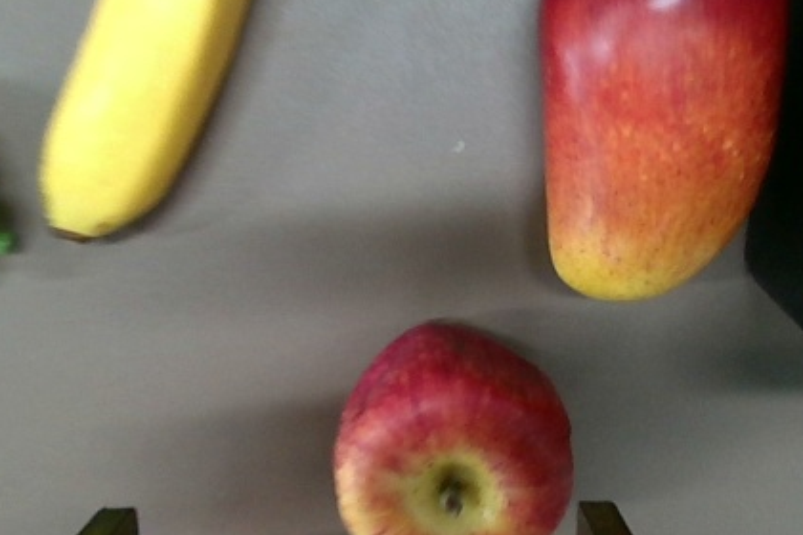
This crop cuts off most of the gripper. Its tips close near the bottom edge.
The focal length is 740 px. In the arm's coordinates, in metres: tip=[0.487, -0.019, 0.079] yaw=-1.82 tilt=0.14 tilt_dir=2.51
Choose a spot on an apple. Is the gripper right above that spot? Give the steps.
Apple: pixel (452, 442)
Spot straight below the gripper: (377, 445)
Error right in the image: about 0.020 m
Error up in the image: about 0.001 m
Image right, in the arm's axes = (cos(yaw), sin(yaw)) = (cos(-1.82), sin(-1.82)) = (-0.247, -0.969)
Image up, in the arm's axes = (-sin(yaw), cos(yaw)) = (0.969, -0.247)
Move = error right * image right + error up * image up = 0.020 * (-0.247, -0.969) + 0.001 * (0.969, -0.247) = (-0.004, -0.020) m
Target = tip + move = (0.487, -0.019) + (-0.004, -0.020) = (0.483, -0.039) m
Length of the move = sqrt((-0.004)^2 + (-0.020)^2) = 0.02040 m
Lined up (within 0.02 m)? 0.02040 >= 0.02, so no
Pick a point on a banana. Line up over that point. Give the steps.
Banana: pixel (159, 42)
Spot straight below the gripper: (377, 445)
Error right in the image: about -0.058 m
Error up in the image: about 0.106 m
Image right, in the arm's axes = (cos(yaw), sin(yaw)) = (cos(-1.82), sin(-1.82)) = (-0.247, -0.969)
Image up, in the arm's axes = (-sin(yaw), cos(yaw)) = (0.969, -0.247)
Move = error right * image right + error up * image up = -0.058 * (-0.247, -0.969) + 0.106 * (0.969, -0.247) = (0.117, 0.030) m
Target = tip + move = (0.487, -0.019) + (0.117, 0.030) = (0.604, 0.011) m
Length of the move = sqrt(0.117^2 + 0.030^2) = 0.121 m
Already lined up (within 0.02 m)? 0.121 >= 0.02, so no
